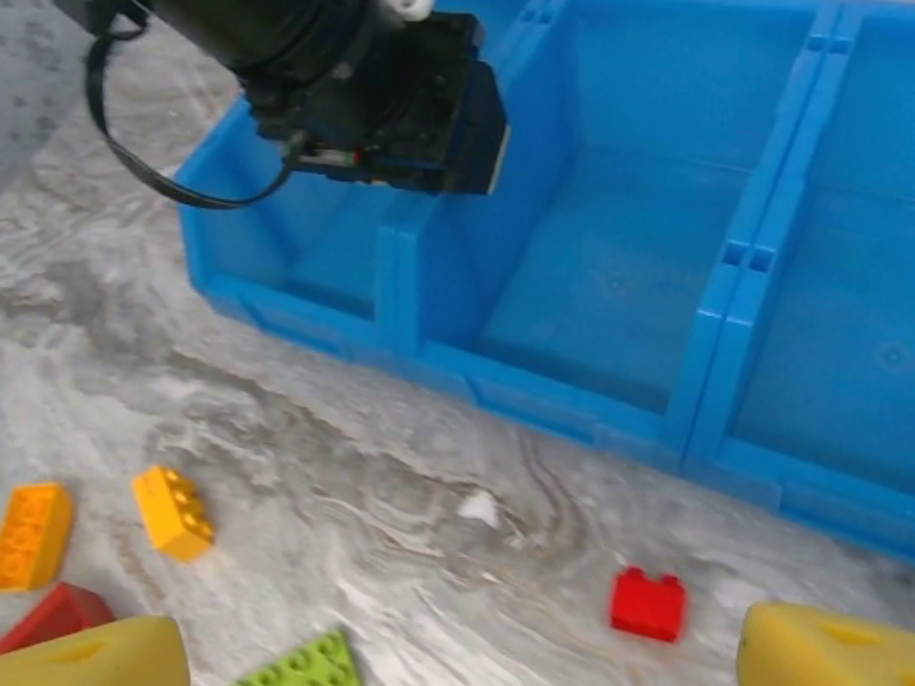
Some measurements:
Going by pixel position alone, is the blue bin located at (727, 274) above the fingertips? Yes
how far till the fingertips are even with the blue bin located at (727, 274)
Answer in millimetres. 191 mm
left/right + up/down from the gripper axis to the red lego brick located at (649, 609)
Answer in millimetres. Right: 84 mm / down: 143 mm
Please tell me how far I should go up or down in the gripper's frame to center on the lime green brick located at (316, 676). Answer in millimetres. Down: 200 mm
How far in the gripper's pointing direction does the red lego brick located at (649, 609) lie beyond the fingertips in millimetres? 156 mm
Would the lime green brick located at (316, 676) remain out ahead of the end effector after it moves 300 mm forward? No
